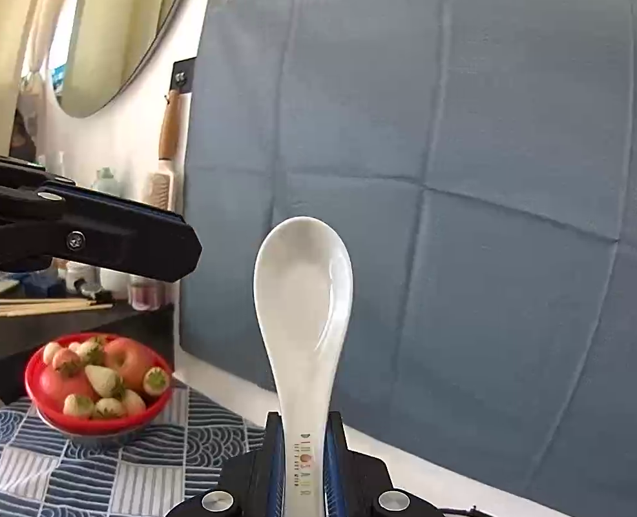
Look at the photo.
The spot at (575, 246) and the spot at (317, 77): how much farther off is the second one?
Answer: by 13.0 cm
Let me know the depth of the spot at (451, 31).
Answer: It's roughly 35.8 cm from the lens.
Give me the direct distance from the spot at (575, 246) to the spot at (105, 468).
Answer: They're about 51.9 cm apart.
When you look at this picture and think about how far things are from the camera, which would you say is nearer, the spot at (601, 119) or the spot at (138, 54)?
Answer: The spot at (601, 119), it seems.
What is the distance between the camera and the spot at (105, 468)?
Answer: Close to 32.8 cm.
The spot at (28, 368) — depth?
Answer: It's roughly 34.9 cm from the lens.
